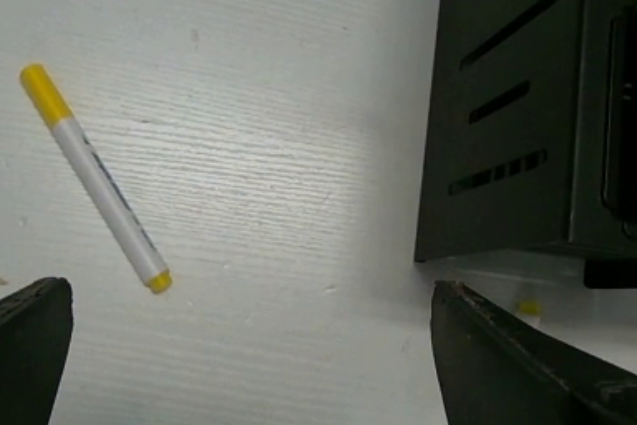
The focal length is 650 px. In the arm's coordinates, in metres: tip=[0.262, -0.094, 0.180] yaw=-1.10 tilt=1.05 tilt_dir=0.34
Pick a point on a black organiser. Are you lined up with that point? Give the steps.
Black organiser: at (533, 67)
Going straight down, the gripper lands at: (184, 309)
Gap right in the picture ≈ 0.121 m
Gap up in the picture ≈ 0.091 m
Picture right, in the arm's axes = (cos(yaw), sin(yaw)) = (cos(-1.10), sin(-1.10)) = (0.454, -0.891)
Picture up, in the arm's axes = (-sin(yaw), cos(yaw)) = (0.891, 0.454)
Move = gap right × picture right + gap up × picture up = 0.121 × (0.454, -0.891) + 0.091 × (0.891, 0.454) = (0.136, -0.066) m
Goal = tip + move = (0.262, -0.094) + (0.136, -0.066) = (0.398, -0.160) m
Length of the move = √(0.136² + (-0.066)²) = 0.151 m
Lined up (within 0.02 m)? 0.151 ≥ 0.02, so no
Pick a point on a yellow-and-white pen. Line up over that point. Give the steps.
Yellow-and-white pen: at (97, 178)
Going straight down, the gripper lands at: (184, 309)
Gap right in the picture ≈ -0.043 m
Gap up in the picture ≈ 0.061 m
Picture right, in the arm's axes = (cos(yaw), sin(yaw)) = (cos(-1.10), sin(-1.10)) = (0.454, -0.891)
Picture up, in the arm's axes = (-sin(yaw), cos(yaw)) = (0.891, 0.454)
Move = gap right × picture right + gap up × picture up = -0.043 × (0.454, -0.891) + 0.061 × (0.891, 0.454) = (0.035, 0.066) m
Goal = tip + move = (0.262, -0.094) + (0.035, 0.066) = (0.297, -0.028) m
Length of the move = √(0.035² + 0.066²) = 0.075 m
Lined up before moving (within 0.02 m)? 0.075 ≥ 0.02, so no
